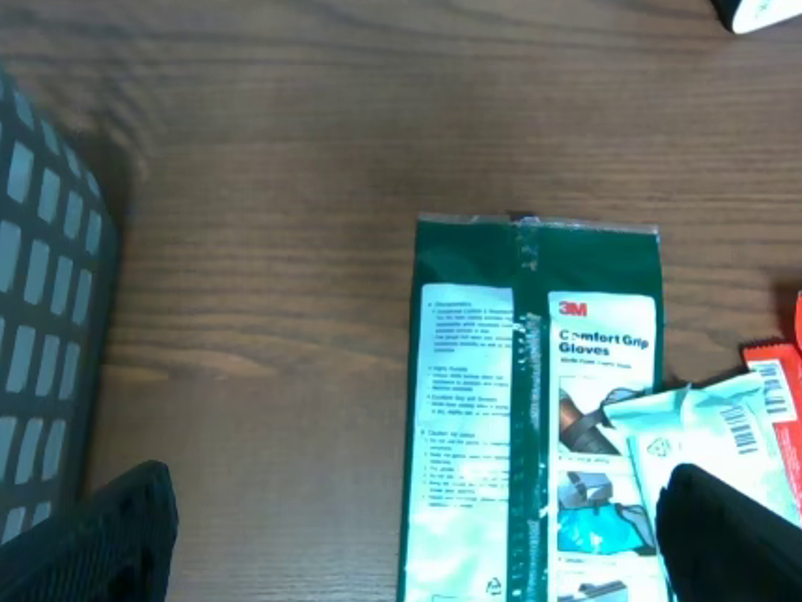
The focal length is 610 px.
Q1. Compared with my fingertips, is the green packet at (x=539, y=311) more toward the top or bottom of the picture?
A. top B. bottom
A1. A

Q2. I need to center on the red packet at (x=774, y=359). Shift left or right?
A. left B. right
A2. B

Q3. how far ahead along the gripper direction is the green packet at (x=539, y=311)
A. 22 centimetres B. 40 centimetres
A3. A

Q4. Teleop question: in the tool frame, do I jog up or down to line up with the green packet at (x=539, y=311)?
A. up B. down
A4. B

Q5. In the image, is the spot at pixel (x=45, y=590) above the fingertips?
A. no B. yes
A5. A

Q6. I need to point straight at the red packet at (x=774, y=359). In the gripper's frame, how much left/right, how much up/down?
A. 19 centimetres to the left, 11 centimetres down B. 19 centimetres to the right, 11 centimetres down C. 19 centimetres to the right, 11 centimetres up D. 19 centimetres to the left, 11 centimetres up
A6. B

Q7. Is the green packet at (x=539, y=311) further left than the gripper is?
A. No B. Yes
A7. A

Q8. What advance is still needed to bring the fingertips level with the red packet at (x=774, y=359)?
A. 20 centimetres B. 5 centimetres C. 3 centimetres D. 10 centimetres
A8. A

